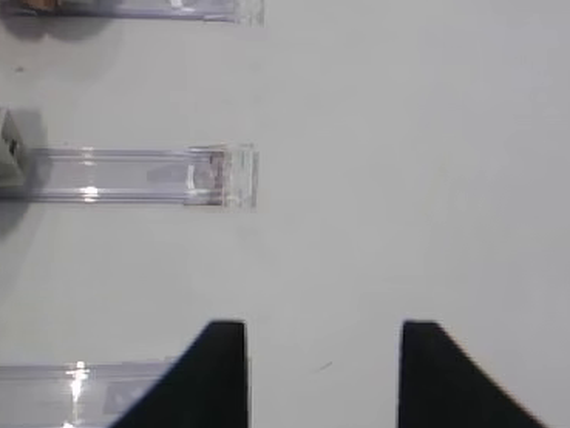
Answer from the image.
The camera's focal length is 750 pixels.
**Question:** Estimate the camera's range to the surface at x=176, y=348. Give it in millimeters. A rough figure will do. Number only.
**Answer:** 350

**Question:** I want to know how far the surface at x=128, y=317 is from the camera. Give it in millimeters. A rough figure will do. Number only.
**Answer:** 359

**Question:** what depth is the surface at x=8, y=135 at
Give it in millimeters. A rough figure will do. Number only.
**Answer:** 383

